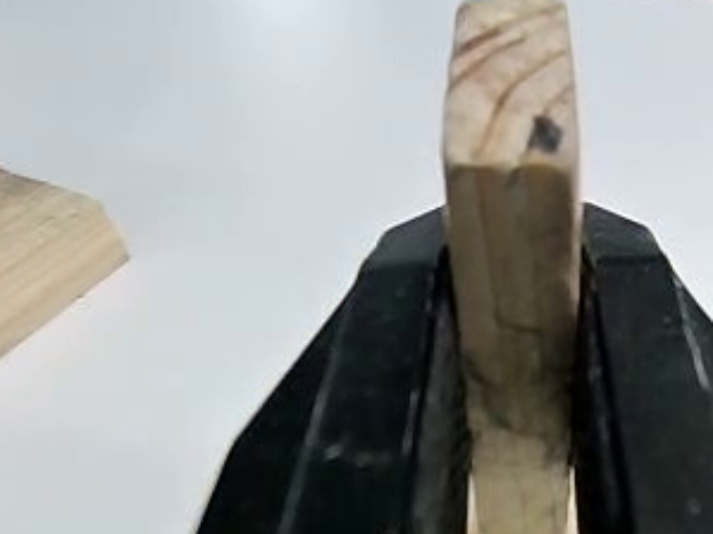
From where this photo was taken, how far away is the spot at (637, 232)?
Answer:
78 mm
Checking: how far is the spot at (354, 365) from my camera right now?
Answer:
66 mm
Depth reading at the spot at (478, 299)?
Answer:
71 mm
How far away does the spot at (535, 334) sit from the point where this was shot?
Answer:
72 mm
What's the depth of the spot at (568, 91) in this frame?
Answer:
66 mm
